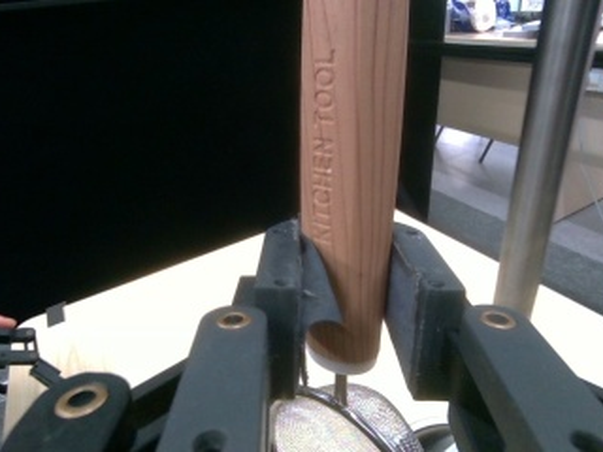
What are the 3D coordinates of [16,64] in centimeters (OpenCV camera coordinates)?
(-57.9, -32.7, 82.4)

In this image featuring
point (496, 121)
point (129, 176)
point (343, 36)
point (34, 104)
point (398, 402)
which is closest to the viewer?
point (343, 36)

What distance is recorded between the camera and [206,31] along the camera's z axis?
0.961 m

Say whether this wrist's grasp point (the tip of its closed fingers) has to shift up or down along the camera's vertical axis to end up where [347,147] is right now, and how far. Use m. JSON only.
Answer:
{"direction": "up", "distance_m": 0.023}

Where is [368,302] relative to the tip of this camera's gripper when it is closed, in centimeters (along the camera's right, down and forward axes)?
(0.6, 0.8, -2.2)

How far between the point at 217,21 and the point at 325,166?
3.359ft

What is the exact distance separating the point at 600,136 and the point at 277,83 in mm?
1145

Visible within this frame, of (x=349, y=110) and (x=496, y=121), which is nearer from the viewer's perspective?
(x=349, y=110)

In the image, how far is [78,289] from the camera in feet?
3.396

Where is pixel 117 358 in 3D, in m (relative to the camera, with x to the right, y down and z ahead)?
(-0.209, 0.151, 0.463)

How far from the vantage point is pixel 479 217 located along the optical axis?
1.826m

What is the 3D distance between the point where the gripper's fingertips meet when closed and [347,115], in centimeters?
4.6

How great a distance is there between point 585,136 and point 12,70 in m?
1.712

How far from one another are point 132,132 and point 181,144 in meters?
0.117

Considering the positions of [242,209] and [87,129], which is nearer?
[87,129]

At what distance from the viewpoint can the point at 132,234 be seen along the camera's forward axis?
1051 mm

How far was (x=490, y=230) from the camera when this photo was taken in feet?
5.682

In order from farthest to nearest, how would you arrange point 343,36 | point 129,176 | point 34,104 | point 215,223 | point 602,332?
point 215,223 → point 129,176 → point 34,104 → point 602,332 → point 343,36

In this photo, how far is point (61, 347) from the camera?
48.9 centimetres

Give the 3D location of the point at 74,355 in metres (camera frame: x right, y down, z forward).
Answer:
(-0.266, 0.152, 0.477)

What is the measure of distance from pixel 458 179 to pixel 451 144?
51.2 cm

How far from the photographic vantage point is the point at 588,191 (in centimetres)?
170.6

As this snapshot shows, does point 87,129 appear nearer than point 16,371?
No

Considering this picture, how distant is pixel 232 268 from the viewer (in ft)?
1.937

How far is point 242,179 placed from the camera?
1133 mm

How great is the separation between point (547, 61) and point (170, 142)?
97.1 cm

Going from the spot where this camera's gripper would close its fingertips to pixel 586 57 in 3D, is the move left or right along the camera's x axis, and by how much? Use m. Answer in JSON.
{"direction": "right", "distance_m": 0.090}
